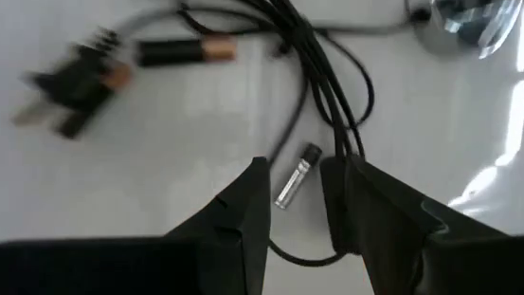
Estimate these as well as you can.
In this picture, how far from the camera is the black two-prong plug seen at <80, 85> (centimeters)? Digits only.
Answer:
13.9
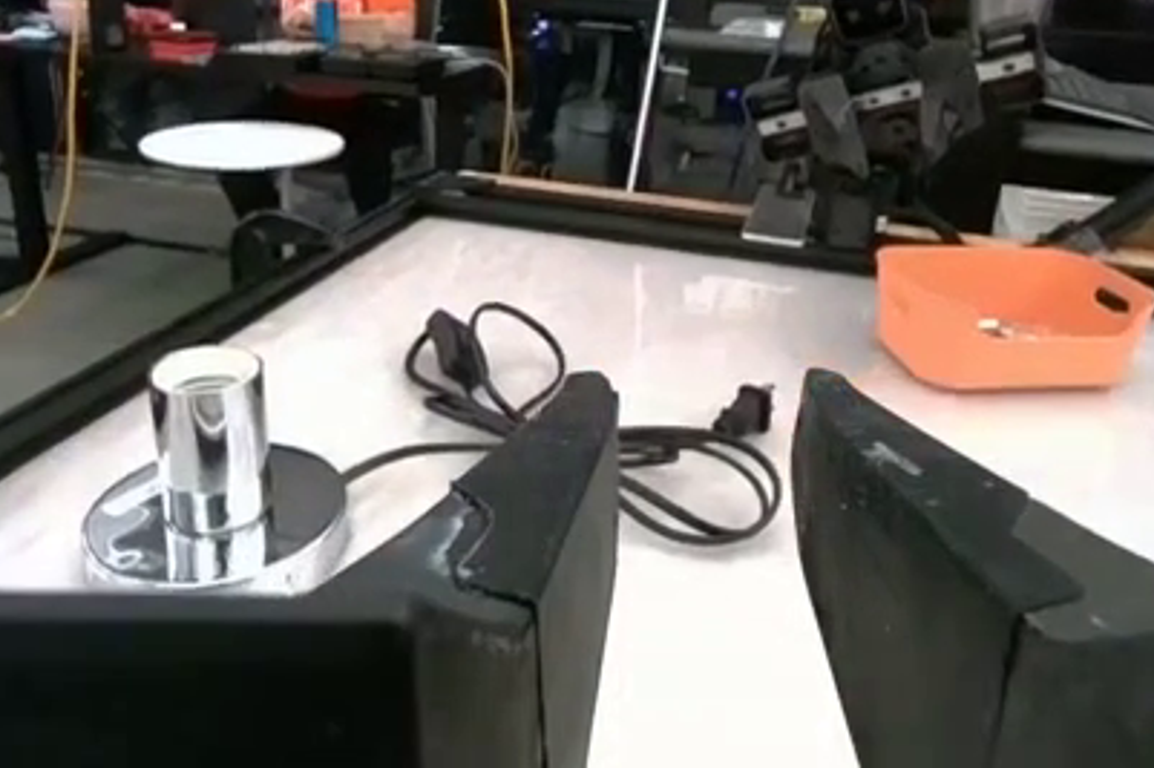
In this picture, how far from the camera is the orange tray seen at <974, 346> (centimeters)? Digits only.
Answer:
52.9
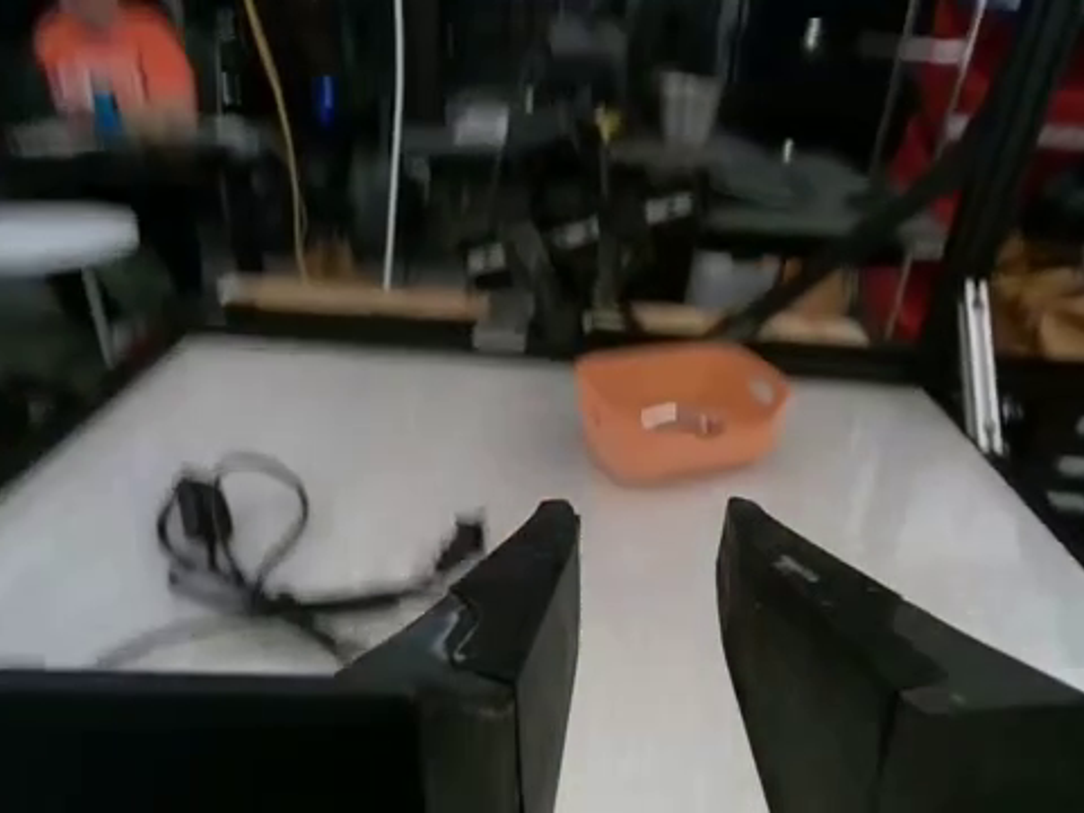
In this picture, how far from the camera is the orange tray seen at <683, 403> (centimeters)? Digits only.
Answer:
60.5
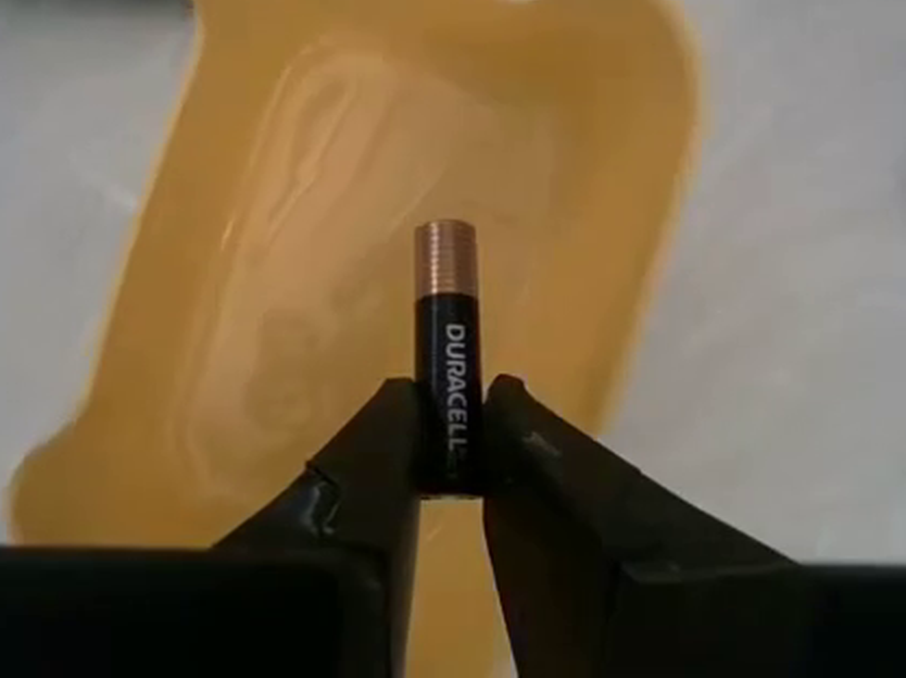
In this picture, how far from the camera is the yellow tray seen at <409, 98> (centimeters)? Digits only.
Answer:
18.6
